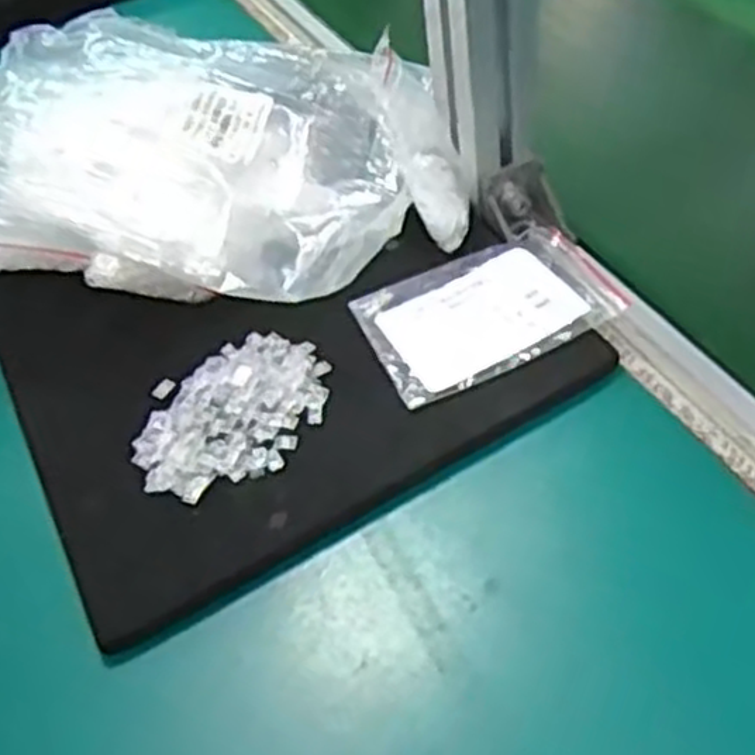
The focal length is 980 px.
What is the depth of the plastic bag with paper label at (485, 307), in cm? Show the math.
Endpoints: (377, 358), (597, 267)
Real size ≈ 11.8 cm
Apparent size = √((597 − 377)² + (358 − 267)²) = 238 px
Distance from the camera = focal length × real size ÷ apparent size = 980 × 11.8 ÷ 238 = 48.6 cm
